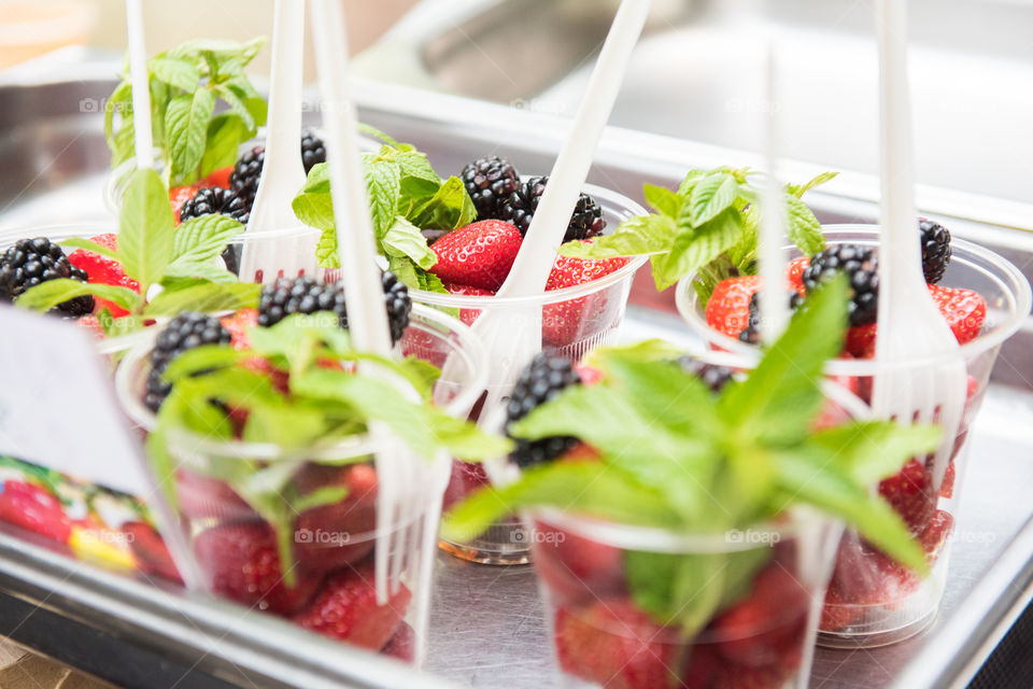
To grasp the cup of berries seen at column 303, row 457, the gripper must open about 9.1 centimetres.
In the real scene, the clear plastic cup seen at column 562, row 336 and the cup of berries seen at column 303, row 457 are separated by 12.1 centimetres, point to point.
The mint sprig seen at column 710, row 459 measures 10.2 centimetres across.
Between the clear plastic cup seen at column 562, row 336 and the cup of berries seen at column 303, row 457, the nearer to the camera turns out to be the cup of berries.
The estimated width of the mint leaf seen at column 145, row 229 is 1.4 centimetres.
Based on the photo, the length of the clear plastic cup seen at column 562, row 336 is estimated at 10.9 centimetres.
The distance separating the mint sprig seen at column 710, row 459 and the mint leaf seen at column 145, row 229 is roughly 17.2 centimetres.
